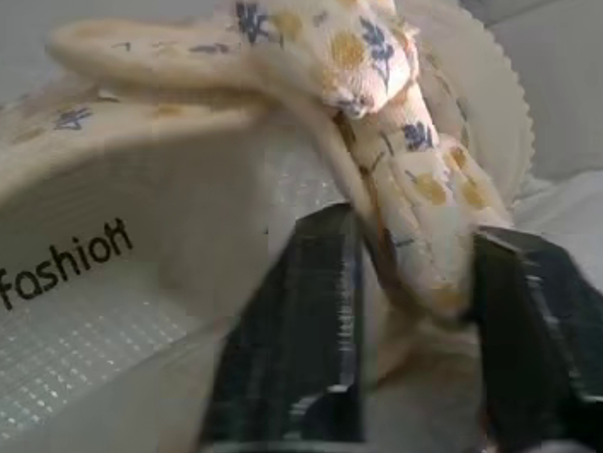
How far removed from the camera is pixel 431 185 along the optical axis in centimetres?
9.6

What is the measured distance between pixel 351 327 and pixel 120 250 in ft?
0.241

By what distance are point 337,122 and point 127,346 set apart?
64mm

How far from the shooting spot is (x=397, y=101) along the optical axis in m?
0.096

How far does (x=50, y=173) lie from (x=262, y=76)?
36mm

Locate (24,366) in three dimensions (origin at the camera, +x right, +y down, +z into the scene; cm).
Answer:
(-4.9, 2.5, 12.7)

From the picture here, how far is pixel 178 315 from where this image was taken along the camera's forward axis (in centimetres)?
13.9

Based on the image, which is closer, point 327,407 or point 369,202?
point 327,407

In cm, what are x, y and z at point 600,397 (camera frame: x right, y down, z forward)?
(3.0, 1.7, 6.6)

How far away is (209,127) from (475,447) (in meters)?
0.062

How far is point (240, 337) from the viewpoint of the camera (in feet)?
0.247

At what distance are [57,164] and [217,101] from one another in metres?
0.026

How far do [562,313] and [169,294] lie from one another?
85 millimetres

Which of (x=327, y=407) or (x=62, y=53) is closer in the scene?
(x=327, y=407)

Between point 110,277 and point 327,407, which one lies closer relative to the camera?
point 327,407

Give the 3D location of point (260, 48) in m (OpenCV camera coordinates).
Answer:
(-0.006, -0.026, 0.097)

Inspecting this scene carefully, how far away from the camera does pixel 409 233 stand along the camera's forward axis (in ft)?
0.309

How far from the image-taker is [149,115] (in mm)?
110

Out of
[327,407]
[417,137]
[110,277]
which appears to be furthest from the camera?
[110,277]

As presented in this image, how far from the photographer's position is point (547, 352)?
0.230ft

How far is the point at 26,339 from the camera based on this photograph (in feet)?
0.424

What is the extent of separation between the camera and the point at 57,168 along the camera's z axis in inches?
4.17

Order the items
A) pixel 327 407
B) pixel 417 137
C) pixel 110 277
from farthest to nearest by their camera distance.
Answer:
1. pixel 110 277
2. pixel 417 137
3. pixel 327 407
